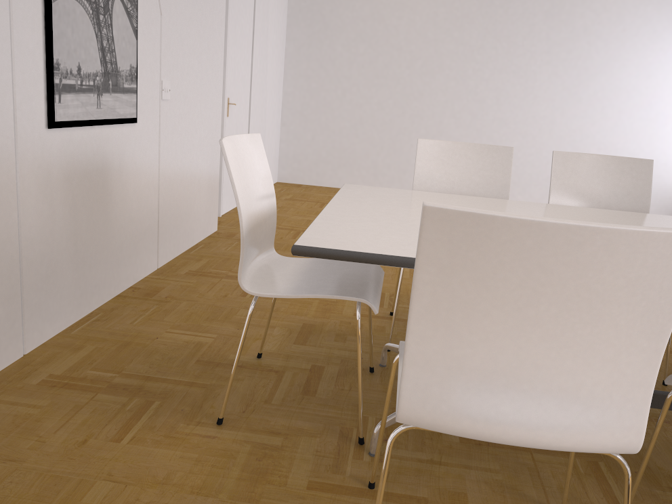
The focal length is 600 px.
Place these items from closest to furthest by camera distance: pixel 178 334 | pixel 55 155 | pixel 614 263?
1. pixel 614 263
2. pixel 55 155
3. pixel 178 334

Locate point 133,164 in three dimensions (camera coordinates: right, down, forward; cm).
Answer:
(-106, -46, 314)

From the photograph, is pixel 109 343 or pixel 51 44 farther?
pixel 109 343

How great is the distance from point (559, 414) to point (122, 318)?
2217 mm

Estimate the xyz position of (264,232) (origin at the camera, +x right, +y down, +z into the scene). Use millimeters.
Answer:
(-267, -73, 2249)

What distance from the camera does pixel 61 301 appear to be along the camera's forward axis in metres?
2.61

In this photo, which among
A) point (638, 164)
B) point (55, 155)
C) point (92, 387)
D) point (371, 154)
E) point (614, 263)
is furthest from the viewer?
point (371, 154)

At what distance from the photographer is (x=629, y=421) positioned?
3.75 ft

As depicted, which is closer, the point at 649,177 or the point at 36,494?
the point at 36,494

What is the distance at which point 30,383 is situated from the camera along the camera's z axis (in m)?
2.18

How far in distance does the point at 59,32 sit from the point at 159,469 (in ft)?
5.55

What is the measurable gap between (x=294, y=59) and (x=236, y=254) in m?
3.90

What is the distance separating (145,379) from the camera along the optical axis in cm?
227

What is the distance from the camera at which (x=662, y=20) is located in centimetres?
663

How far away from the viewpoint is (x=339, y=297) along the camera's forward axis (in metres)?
1.89

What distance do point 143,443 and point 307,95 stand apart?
5976mm

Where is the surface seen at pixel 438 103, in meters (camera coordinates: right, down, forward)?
(1.23, -1.77, 7.14)

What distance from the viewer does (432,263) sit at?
1072 millimetres

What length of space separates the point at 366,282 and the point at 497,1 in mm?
5846

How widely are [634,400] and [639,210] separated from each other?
2013 mm

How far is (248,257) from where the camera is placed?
2.09 meters

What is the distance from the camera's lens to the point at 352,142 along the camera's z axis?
290 inches

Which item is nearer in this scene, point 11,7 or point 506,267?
point 506,267
